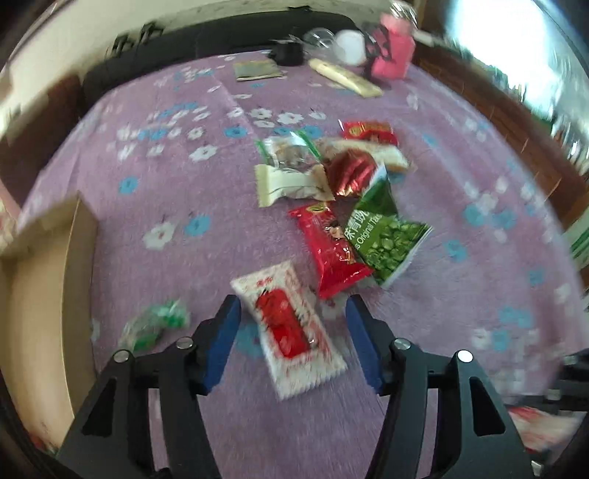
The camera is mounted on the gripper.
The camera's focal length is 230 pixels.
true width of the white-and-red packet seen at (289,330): 3.4 centimetres
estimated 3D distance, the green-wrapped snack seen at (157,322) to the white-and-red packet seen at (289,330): 7.4 centimetres
